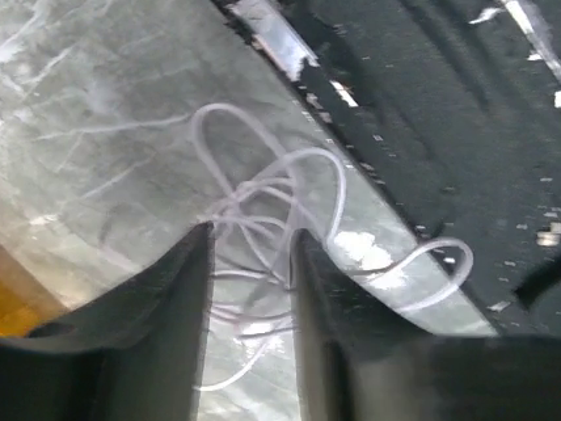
Prompt: Checking: how far is the spot at (273, 257) from my camera right now? No need to be exact. Reply in plain English.
Response: The spot at (273, 257) sits about 18 cm away.

Prompt: Would the spot at (106, 184) be more than 9 cm from the camera in this shot? Return a boolean.
Response: true

Prompt: What's the range from the camera to the spot at (413, 207)? No need to be exact. Reply in plain English.
Response: Maybe 17 cm.

Prompt: Estimate the distance that separates the spot at (273, 257) and the spot at (332, 126). No need to be exact. Reply in plain English.
Response: It comes to 5 cm.

